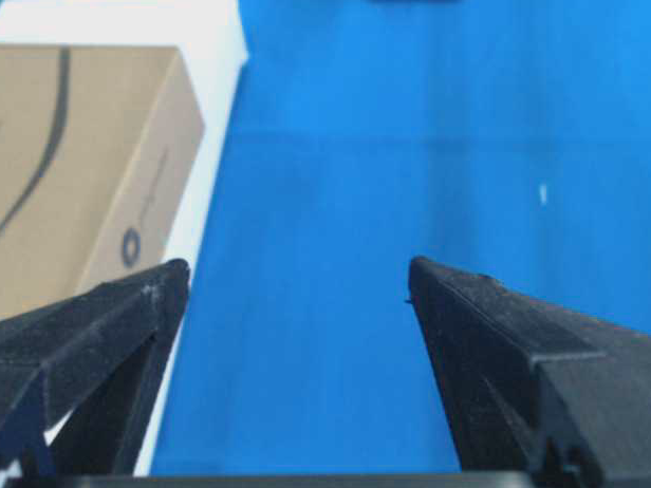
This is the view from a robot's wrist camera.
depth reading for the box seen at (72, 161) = 37.2 centimetres
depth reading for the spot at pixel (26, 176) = 36.8 centimetres
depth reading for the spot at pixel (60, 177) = 36.5 centimetres
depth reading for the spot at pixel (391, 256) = 48.1 centimetres
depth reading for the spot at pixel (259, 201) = 52.0 centimetres
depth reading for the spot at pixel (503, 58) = 59.8 centimetres
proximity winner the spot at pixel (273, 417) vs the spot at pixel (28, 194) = the spot at pixel (28, 194)
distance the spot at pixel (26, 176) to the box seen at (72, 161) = 2.6 centimetres
